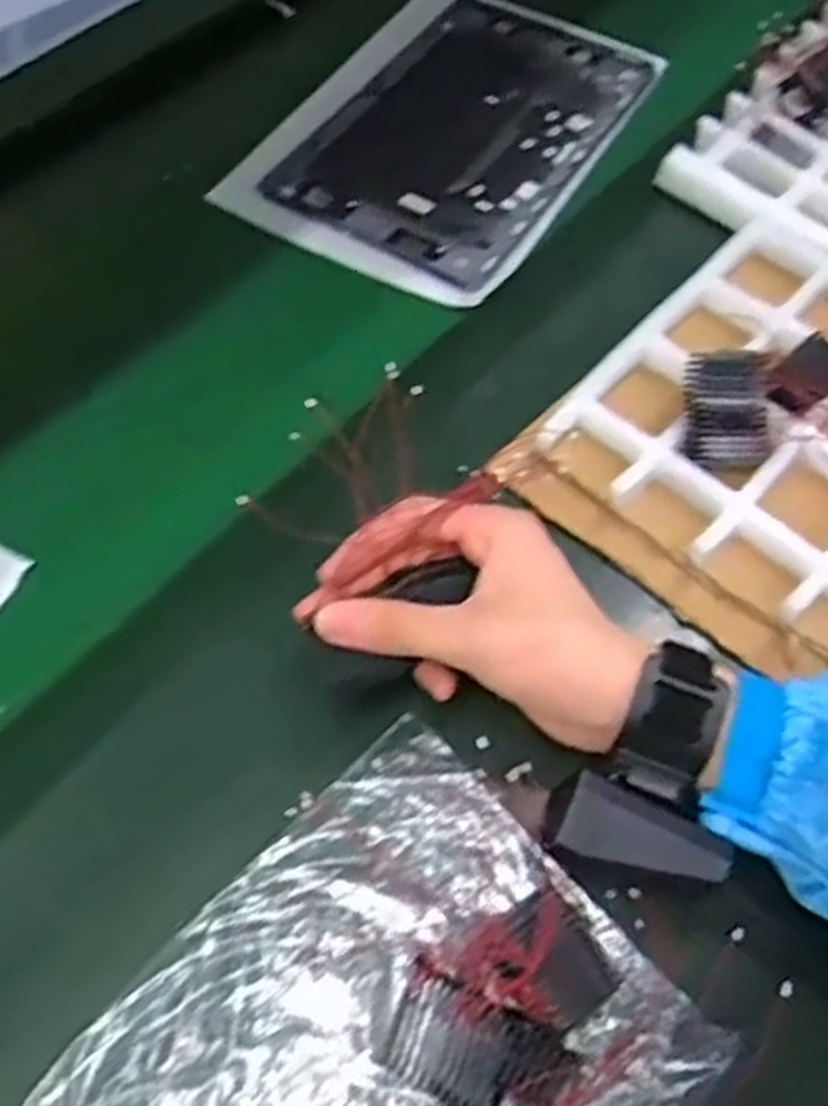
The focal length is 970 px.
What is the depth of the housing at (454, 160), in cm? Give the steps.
Opposite edges: (257, 189), (654, 69)
Actual span: about 28.1 cm
Span in pixels = sqrt((654 - 257)^2 + (189 - 69)^2) = 415 px
Depth = focal length * actual span / span in pixels = 970 * 28.1 / 415 = 65.7 cm
